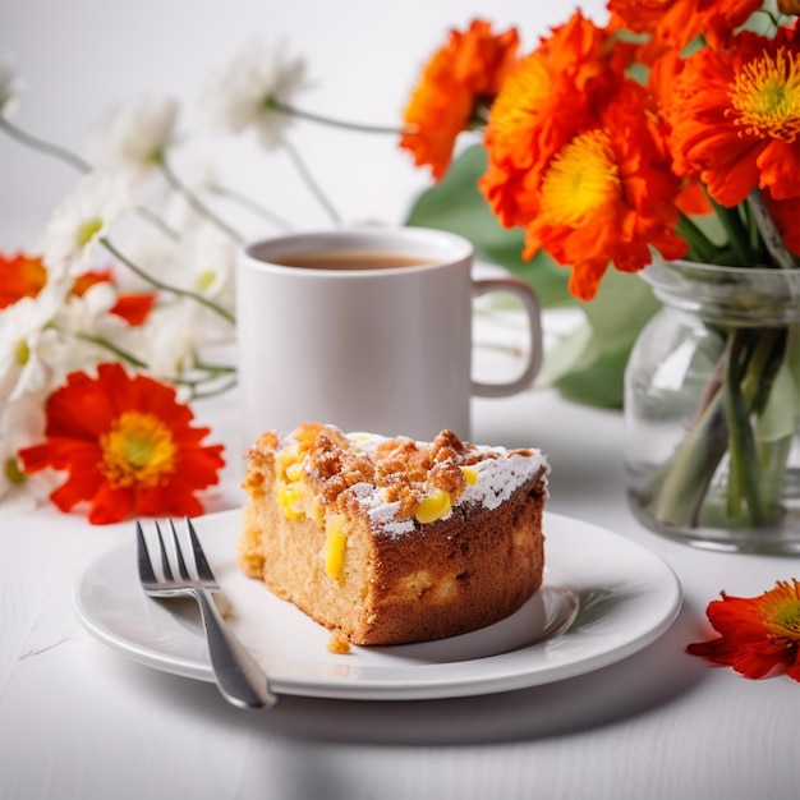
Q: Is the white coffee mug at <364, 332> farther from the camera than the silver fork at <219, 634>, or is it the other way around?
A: the white coffee mug
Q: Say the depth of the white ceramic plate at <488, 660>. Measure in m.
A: 0.704 m
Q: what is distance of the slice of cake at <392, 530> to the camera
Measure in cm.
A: 72.4 cm
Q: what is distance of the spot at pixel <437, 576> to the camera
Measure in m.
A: 0.738 m
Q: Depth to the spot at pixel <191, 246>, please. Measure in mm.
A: 1032 mm
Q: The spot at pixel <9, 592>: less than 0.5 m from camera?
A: no
